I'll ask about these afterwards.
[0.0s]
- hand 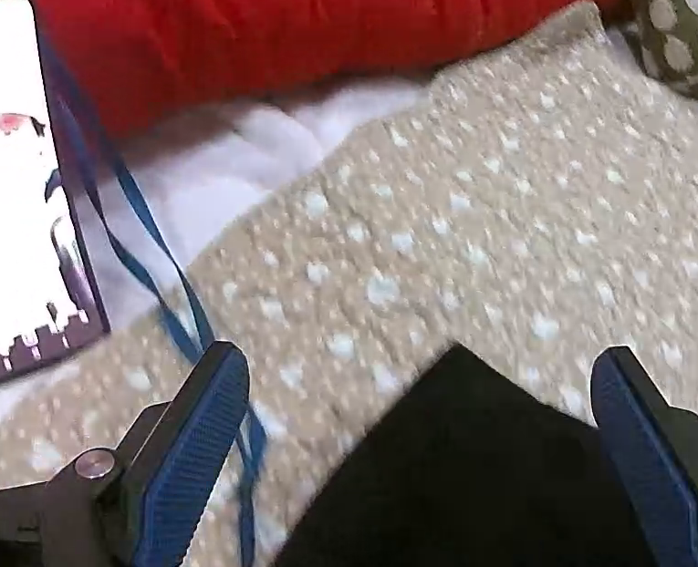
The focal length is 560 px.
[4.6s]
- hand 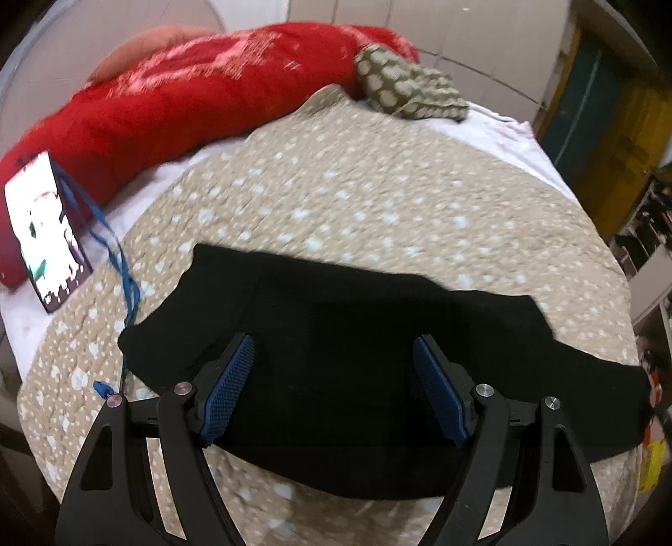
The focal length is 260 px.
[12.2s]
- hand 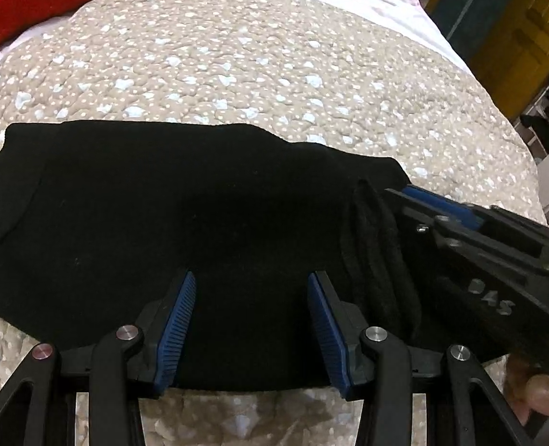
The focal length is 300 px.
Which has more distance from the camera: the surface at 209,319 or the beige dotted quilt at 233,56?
beige dotted quilt at 233,56
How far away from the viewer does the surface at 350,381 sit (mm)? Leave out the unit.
67
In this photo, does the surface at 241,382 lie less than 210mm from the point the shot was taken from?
Yes
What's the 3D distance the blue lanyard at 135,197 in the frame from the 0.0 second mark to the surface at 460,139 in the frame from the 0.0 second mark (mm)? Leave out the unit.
236
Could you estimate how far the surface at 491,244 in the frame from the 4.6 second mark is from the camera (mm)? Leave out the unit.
270
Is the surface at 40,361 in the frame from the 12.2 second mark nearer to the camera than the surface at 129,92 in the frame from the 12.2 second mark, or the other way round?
surface at 40,361 in the frame from the 12.2 second mark
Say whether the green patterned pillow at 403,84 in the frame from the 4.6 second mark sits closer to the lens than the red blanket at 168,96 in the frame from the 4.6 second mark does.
No
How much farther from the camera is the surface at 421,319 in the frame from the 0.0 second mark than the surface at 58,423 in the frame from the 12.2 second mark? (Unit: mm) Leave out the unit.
243
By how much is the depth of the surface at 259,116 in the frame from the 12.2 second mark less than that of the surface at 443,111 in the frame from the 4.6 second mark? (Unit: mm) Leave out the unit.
353
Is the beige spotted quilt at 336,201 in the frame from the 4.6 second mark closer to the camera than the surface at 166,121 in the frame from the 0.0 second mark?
Yes
